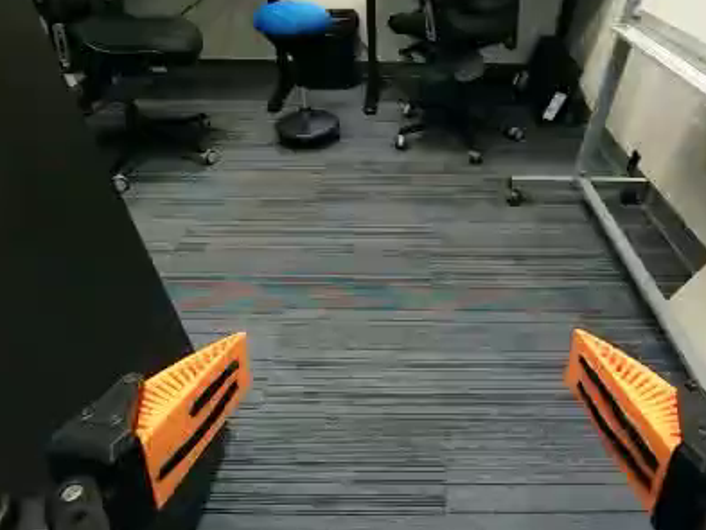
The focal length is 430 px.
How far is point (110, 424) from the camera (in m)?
0.12
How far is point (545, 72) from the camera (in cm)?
245.4
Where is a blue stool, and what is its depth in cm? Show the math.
Location: (297, 26)
Edge pixels: (292, 0), (300, 147)
Apparent span = sqrt((300 - 292)^2 + (147 - 0)^2) = 147 px
True span: about 61.5 cm
Depth = focal length * true span / apparent span = 430 * 61.5 / 147 = 179.9 cm
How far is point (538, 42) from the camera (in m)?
2.60
